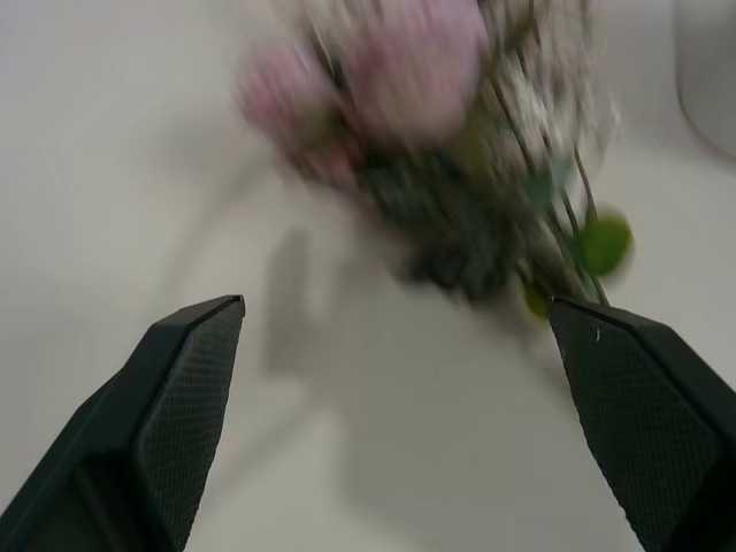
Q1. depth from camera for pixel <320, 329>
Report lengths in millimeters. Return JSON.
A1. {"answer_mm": 168}

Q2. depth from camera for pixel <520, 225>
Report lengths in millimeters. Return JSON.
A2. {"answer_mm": 150}

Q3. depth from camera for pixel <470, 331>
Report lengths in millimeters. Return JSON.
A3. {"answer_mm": 164}

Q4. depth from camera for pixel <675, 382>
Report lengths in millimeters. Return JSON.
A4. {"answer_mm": 65}

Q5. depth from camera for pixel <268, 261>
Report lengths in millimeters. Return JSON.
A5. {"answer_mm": 175}

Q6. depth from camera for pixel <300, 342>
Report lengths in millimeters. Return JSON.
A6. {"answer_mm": 168}

